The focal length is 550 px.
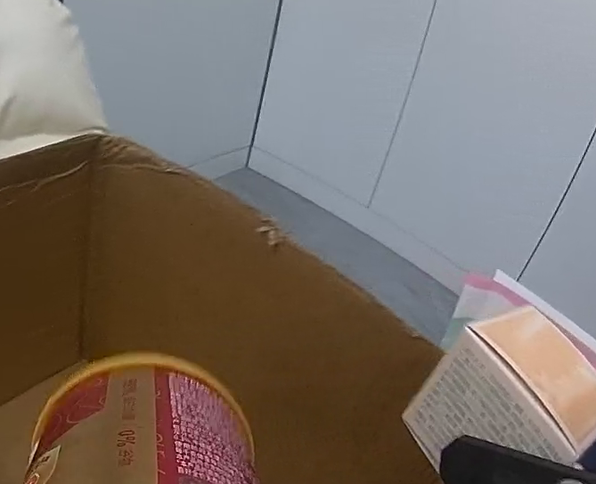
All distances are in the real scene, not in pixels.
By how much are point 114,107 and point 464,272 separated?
3.257 ft

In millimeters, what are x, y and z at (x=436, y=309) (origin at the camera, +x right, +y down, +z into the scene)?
(378, 161, 1445)

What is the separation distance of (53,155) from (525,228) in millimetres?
1281

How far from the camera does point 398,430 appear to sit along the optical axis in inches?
10.97

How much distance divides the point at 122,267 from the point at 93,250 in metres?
0.031

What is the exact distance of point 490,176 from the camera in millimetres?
1369

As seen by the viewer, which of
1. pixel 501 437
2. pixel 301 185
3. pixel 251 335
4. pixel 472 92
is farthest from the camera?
pixel 301 185

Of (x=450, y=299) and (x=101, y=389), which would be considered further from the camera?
(x=450, y=299)

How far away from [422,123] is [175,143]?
650 mm

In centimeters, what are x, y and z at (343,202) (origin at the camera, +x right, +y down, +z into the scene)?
(13.8, -12.0, 164.4)

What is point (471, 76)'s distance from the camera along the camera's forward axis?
1300 millimetres

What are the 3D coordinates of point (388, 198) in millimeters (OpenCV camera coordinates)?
(262, -131, 1554)

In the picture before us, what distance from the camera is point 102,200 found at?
35.5cm

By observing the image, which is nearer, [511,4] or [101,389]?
[101,389]

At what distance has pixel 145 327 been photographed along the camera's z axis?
377 millimetres

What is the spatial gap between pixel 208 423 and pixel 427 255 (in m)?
1.497

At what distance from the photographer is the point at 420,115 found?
1.415 metres

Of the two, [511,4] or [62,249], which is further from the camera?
[511,4]

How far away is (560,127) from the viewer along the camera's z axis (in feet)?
3.994

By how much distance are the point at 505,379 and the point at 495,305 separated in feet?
1.805

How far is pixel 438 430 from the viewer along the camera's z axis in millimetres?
162

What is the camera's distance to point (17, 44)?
0.434m

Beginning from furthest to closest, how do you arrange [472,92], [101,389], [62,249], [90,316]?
[472,92] → [90,316] → [62,249] → [101,389]
